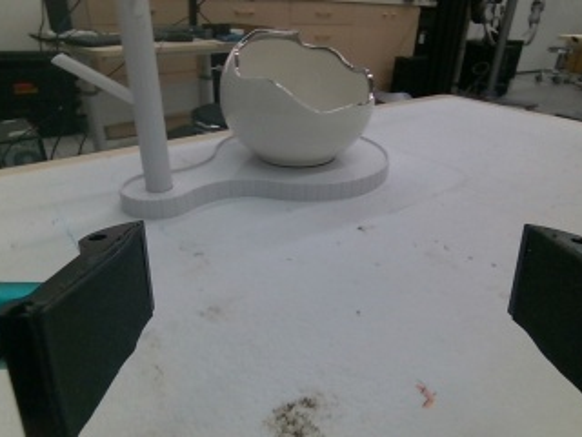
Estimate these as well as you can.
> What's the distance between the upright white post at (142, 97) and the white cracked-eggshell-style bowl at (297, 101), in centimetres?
10.9 cm
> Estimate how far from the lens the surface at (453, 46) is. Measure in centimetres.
231.4 cm
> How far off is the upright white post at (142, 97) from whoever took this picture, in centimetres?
26.5 cm
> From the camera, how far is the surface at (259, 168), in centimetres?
34.5 cm
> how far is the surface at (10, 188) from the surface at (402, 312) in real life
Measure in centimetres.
32.7 cm
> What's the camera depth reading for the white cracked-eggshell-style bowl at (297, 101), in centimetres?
29.4 cm
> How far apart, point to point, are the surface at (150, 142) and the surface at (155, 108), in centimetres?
2.5 cm
